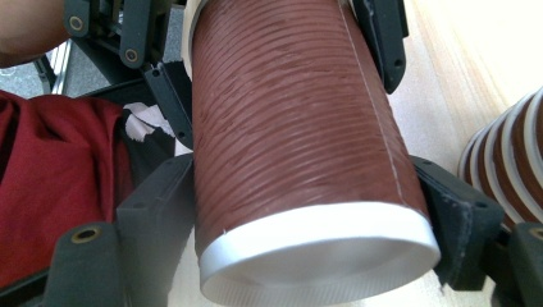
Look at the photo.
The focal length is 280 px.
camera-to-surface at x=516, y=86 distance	179 mm.
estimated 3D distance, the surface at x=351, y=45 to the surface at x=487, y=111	151 mm.
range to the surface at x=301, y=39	74 mm.
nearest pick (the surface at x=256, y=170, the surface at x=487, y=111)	The surface at x=256, y=170.
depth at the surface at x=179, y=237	75 mm.
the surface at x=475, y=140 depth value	160 mm.
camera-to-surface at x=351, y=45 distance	79 mm.
